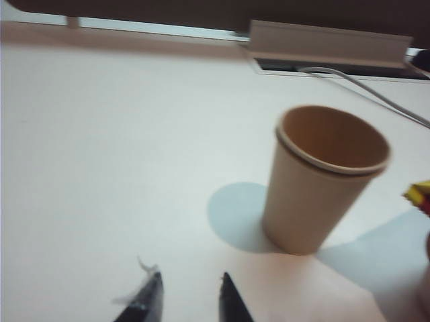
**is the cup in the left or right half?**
Right

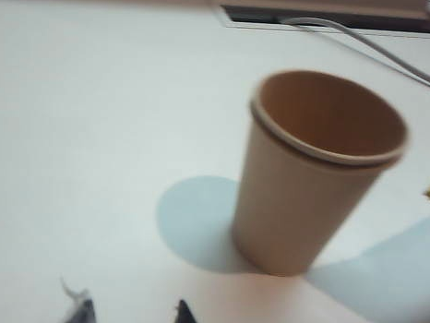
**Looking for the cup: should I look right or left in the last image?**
Right

